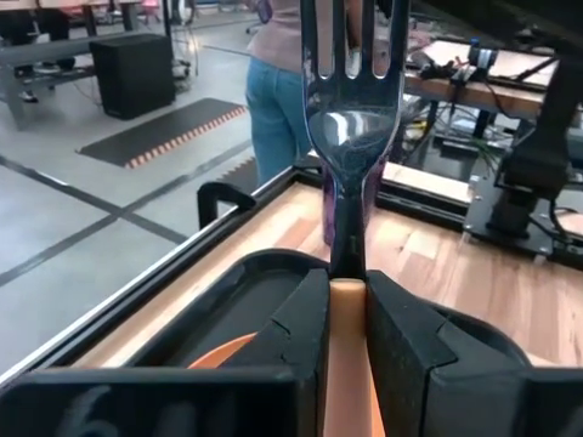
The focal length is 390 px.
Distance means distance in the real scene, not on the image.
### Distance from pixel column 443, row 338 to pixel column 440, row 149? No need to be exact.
9 feet

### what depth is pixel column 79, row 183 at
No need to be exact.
8 feet

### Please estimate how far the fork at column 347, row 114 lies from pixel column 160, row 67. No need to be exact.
12 feet

